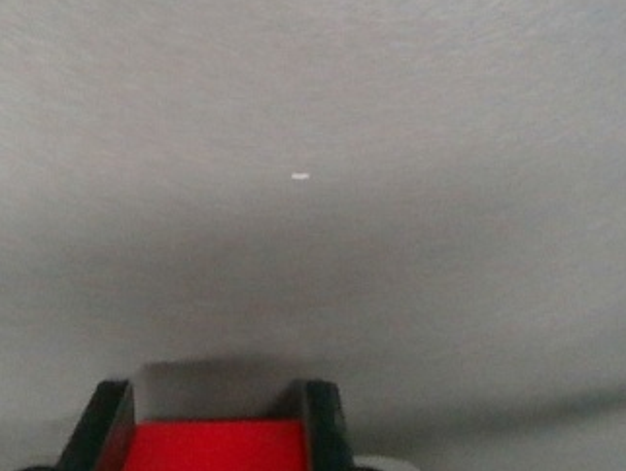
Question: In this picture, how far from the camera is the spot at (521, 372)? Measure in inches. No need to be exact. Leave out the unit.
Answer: 6

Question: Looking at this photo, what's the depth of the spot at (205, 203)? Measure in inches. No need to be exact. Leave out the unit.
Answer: 6

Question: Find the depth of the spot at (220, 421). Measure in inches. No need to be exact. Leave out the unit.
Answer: 6

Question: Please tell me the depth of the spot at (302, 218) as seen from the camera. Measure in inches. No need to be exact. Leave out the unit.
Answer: 6

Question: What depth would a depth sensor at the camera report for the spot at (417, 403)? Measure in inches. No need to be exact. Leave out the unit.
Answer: 6

